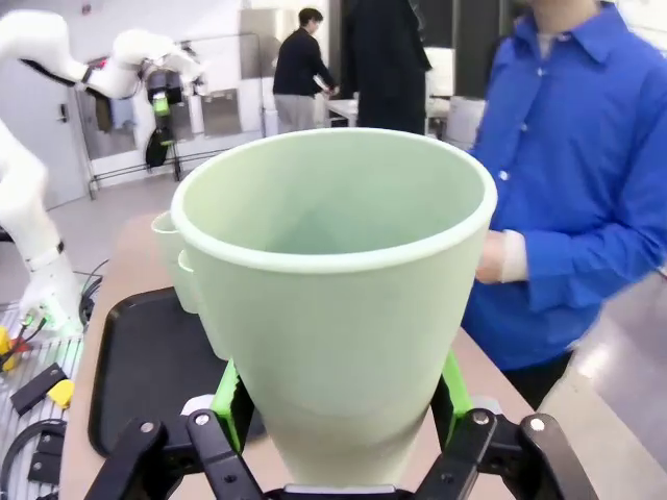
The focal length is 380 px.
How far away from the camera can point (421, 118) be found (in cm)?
215.2

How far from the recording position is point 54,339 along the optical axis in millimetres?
709

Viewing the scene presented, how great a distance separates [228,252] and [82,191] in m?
4.515

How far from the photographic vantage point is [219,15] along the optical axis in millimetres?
3136

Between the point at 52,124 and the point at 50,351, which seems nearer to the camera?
the point at 50,351

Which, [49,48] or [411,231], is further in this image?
[49,48]

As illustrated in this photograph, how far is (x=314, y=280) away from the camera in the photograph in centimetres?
6.2

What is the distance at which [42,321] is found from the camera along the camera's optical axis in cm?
69.5

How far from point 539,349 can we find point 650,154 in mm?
369

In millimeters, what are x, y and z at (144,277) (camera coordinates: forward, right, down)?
(681, -381, 31)

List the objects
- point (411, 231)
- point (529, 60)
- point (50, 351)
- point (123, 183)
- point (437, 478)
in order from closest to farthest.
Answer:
point (437, 478) → point (411, 231) → point (529, 60) → point (50, 351) → point (123, 183)

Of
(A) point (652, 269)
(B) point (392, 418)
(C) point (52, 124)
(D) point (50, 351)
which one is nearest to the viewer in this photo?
(B) point (392, 418)

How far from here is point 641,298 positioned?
1.918 m

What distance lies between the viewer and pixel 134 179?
377.3cm

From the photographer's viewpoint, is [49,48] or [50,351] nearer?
[49,48]

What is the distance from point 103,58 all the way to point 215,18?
4.039 ft

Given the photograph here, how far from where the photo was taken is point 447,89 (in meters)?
2.984

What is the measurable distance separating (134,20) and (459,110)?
3253 mm

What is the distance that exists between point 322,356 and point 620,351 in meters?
2.165

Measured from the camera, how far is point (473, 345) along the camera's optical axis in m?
0.517

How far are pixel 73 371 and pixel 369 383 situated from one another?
32.50 inches

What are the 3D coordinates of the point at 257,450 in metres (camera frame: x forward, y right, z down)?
(0.384, -0.090, 0.213)

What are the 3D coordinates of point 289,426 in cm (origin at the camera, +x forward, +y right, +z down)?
(10.3, -1.4, 4.8)
